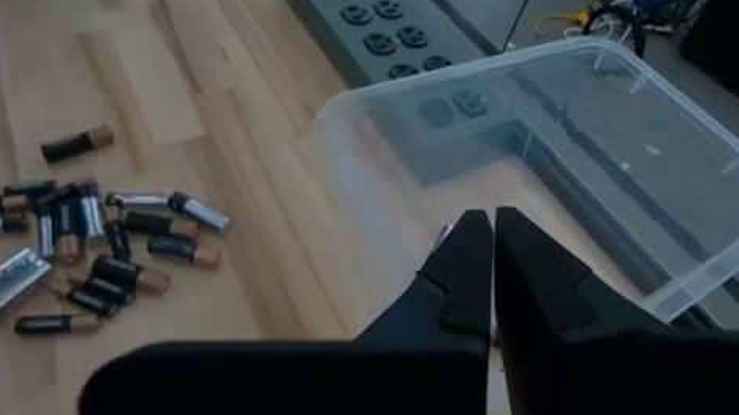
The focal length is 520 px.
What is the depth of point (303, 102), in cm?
49.5
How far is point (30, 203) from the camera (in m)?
0.362
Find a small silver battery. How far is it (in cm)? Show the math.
Pixel: (182, 203)
Edge pixels: (169, 196), (227, 228)
Size in pixels = √((227 - 169)² + (228 - 196)²) = 66 px
Physical size ≈ 5.1 cm
Distance from the camera = focal length × physical size / size in pixels = 520 × 5.1 / 66 = 40.2 cm
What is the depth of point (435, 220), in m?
0.432
